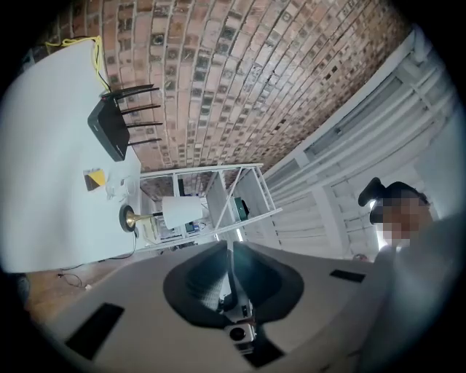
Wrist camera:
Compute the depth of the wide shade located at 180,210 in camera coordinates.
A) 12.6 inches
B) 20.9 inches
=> B
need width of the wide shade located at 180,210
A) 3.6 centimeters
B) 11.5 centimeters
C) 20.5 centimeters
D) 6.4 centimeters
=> C
